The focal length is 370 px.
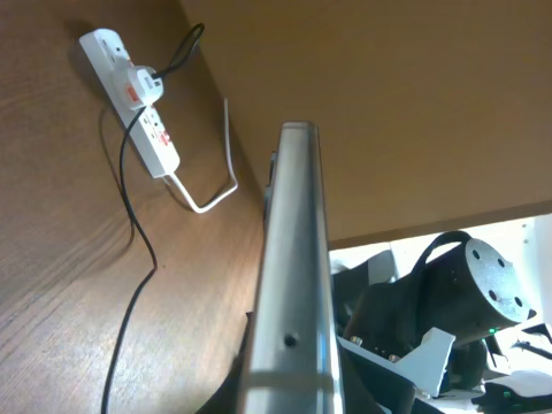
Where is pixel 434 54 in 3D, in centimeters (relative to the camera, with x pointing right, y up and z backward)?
(33.4, 32.2, -76.3)

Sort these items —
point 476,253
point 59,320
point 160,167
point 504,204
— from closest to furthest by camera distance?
point 476,253 < point 59,320 < point 160,167 < point 504,204

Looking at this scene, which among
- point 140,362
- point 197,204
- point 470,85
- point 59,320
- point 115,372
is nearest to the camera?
point 59,320

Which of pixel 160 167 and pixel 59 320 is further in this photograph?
pixel 160 167

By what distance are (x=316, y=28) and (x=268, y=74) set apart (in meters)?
0.15

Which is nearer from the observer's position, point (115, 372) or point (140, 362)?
point (115, 372)

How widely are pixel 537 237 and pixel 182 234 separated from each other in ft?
9.18

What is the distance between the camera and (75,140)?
44.2 centimetres

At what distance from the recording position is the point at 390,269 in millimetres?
2504

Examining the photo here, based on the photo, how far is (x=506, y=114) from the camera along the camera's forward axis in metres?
0.78

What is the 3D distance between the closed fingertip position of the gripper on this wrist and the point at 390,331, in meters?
0.18

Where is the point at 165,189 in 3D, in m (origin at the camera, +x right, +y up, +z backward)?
(-0.169, 0.028, -0.586)

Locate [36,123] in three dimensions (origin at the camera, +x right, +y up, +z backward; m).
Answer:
(-0.245, 0.086, -0.399)

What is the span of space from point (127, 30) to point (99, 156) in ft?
0.84

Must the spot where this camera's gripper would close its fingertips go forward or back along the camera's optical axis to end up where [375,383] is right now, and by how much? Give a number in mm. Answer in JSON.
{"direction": "forward", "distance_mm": 59}

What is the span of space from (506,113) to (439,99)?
0.15 meters

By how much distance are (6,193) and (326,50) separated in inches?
26.22

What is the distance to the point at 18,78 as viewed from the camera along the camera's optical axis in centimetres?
39.5

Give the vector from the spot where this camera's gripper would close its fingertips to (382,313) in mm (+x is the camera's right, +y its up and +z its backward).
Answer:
(71, -43, -169)

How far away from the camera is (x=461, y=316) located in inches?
8.43

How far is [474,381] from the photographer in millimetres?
269

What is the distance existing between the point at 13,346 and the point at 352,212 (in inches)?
30.44

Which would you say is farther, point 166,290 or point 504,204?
point 504,204

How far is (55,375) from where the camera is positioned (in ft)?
1.13

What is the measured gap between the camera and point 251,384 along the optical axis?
64mm

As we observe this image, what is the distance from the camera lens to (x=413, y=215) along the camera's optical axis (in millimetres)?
928

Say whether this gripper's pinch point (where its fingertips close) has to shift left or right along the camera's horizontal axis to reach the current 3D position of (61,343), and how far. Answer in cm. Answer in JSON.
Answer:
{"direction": "left", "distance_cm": 20.4}
